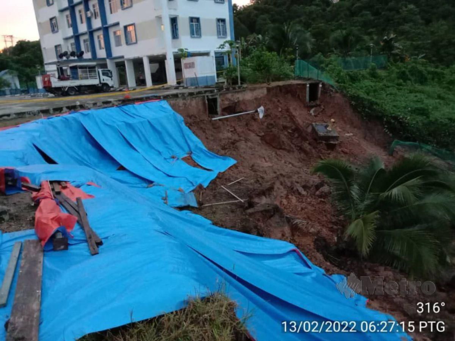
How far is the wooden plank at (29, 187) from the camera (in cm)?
580.1
